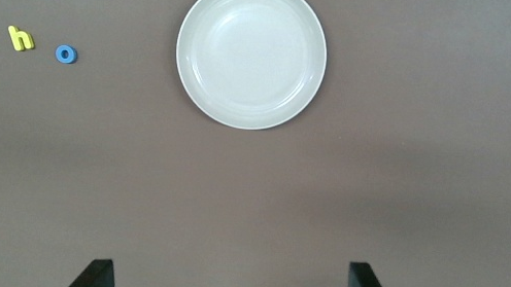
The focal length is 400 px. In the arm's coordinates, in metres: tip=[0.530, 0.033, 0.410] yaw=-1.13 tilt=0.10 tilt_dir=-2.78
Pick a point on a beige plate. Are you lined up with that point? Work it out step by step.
Beige plate: pixel (251, 54)
Where the gripper would land: (252, 107)
Gap right in the image ≈ 0.000 m
Gap up in the image ≈ 0.075 m
Image right, in the arm's axes = (cos(yaw), sin(yaw)) = (cos(-1.13), sin(-1.13)) = (0.427, -0.904)
Image up, in the arm's axes = (-sin(yaw), cos(yaw)) = (0.904, 0.427)
Move = gap right × image right + gap up × image up = 0.000 × (0.427, -0.904) + 0.075 × (0.904, 0.427) = (0.068, 0.032) m
Target = tip + move = (0.530, 0.033) + (0.068, 0.032) = (0.598, 0.065) m
Distance to move = √(0.068² + 0.032²) = 0.075 m
Lined up (within 0.02 m)? 0.075 ≥ 0.02, so no
